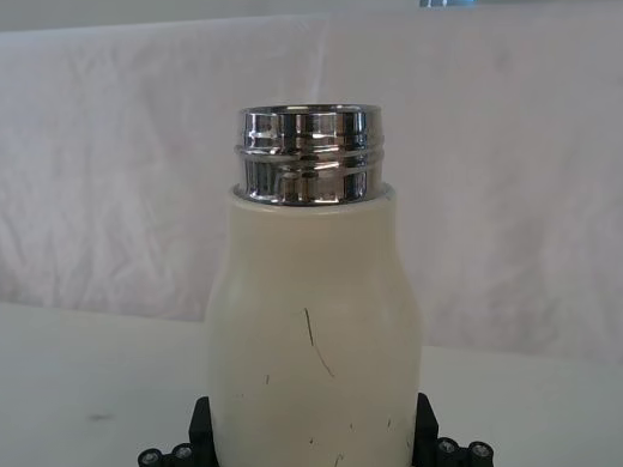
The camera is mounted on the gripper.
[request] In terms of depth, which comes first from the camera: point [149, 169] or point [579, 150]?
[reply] Point [579, 150].
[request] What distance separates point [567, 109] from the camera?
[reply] About 44 centimeters.
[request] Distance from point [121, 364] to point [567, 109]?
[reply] About 47 centimeters.
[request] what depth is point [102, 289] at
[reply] About 59 centimeters.
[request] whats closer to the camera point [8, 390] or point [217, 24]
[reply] Point [8, 390].
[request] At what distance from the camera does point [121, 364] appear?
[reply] About 42 centimeters.
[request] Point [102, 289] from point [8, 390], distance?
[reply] About 22 centimeters.
